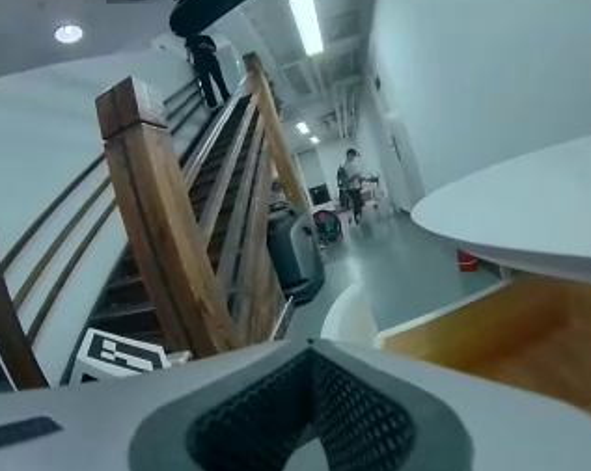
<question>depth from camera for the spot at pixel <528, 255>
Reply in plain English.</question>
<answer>It's about 0.13m away.</answer>
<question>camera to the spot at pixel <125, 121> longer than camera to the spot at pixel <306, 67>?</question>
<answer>Nope.</answer>
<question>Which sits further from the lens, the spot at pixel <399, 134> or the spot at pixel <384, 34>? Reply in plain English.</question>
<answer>My answer is the spot at pixel <399, 134>.</answer>
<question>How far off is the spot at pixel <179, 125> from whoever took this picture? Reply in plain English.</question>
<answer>I'd say 3.74m.</answer>
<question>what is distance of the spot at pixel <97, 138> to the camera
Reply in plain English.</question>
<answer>Looks like 2.31m.</answer>
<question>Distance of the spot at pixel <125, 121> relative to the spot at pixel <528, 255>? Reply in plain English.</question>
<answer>About 0.93m apart.</answer>
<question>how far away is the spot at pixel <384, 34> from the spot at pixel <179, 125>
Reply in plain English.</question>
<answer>About 3.00m apart.</answer>
